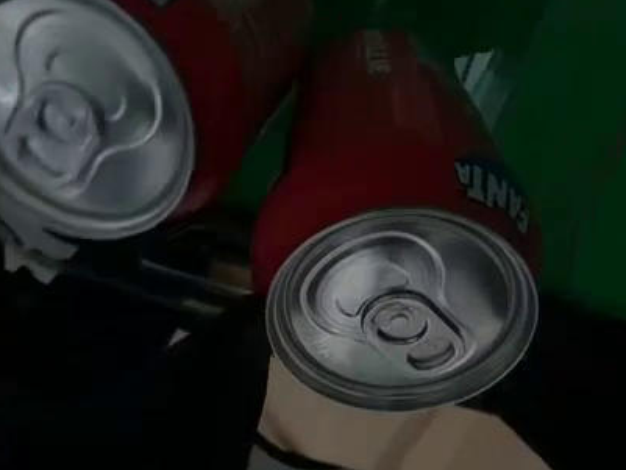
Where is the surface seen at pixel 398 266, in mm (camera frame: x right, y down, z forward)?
(16, 6, 93)

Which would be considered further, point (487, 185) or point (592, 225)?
point (592, 225)

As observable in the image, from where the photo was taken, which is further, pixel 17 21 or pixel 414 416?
pixel 414 416

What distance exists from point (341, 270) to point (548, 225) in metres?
0.182

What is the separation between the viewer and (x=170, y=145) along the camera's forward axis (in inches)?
3.72

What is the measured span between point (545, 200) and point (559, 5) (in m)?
0.086

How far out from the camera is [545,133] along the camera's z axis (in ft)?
0.710

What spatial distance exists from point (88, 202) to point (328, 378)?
2.40 inches

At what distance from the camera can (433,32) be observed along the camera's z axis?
7.91 inches

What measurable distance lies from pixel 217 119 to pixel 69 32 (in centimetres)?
2.8

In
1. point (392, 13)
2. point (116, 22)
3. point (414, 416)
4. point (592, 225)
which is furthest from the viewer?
point (414, 416)

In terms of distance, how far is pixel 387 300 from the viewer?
0.096 m

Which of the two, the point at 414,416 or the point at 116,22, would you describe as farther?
the point at 414,416

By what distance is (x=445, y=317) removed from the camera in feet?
0.318

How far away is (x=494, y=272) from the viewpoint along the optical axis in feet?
0.299

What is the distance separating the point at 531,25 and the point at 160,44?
0.165m

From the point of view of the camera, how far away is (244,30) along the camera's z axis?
101mm

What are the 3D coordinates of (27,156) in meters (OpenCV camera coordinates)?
(-0.056, -0.015, 0.102)

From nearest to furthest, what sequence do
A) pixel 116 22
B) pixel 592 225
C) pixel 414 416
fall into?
1. pixel 116 22
2. pixel 592 225
3. pixel 414 416

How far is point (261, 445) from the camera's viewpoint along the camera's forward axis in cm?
35.6

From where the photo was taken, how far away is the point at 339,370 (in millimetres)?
106

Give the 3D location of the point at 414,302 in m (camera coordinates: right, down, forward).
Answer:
(0.019, 0.013, 0.095)

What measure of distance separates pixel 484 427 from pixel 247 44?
29.7 cm
